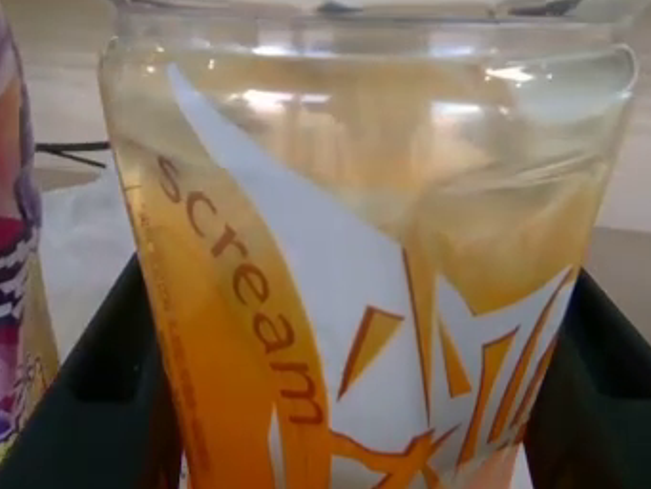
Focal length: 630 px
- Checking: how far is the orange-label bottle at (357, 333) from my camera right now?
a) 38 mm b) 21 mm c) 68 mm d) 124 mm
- c
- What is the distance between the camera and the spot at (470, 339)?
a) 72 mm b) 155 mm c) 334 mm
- a
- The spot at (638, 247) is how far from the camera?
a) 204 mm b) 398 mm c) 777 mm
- b
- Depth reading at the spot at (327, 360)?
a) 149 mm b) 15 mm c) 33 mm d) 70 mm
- d
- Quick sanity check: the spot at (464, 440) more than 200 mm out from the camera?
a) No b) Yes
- a
